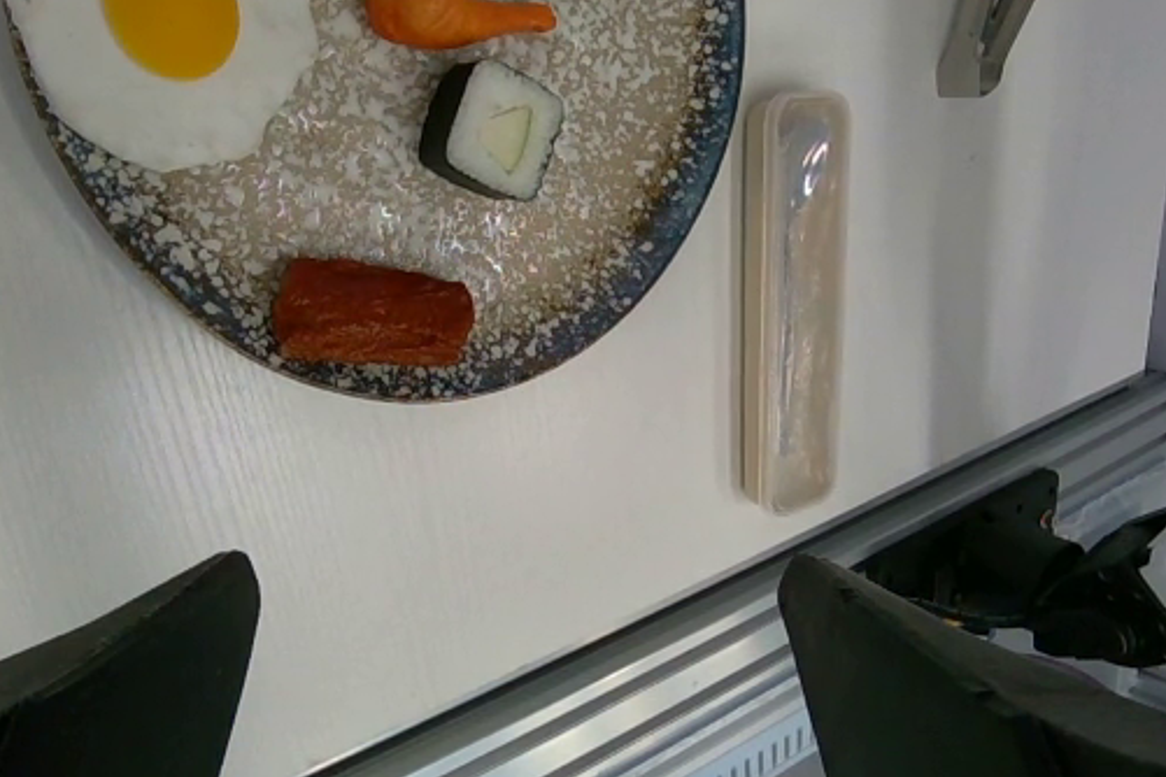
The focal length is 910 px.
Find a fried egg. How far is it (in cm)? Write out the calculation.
Position in the image: (157, 5)
Opposite edges: (19, 31), (315, 31)
Apparent size = 315 - 19 = 296 px
Physical size ≈ 8.8 cm
Distance = focal length × physical size / apparent size = 910 × 8.8 / 296 = 27.1 cm
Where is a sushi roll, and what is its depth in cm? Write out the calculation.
Position in the image: (494, 122)
Opposite edges: (469, 190), (513, 69)
Apparent size = √((513 - 469)² + (190 - 69)²) = 129 px
Physical size ≈ 4.4 cm
Distance = focal length × physical size / apparent size = 910 × 4.4 / 129 = 31.0 cm
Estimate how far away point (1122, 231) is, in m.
0.63
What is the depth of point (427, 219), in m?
0.34
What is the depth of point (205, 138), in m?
0.28
